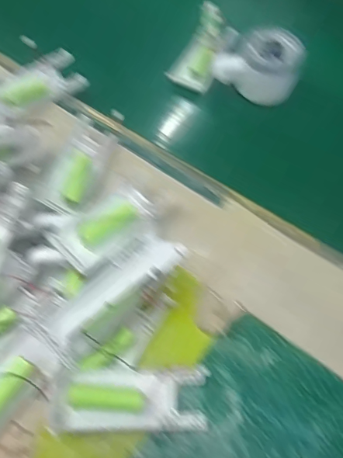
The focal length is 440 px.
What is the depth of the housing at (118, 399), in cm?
29.6
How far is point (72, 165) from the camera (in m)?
0.364
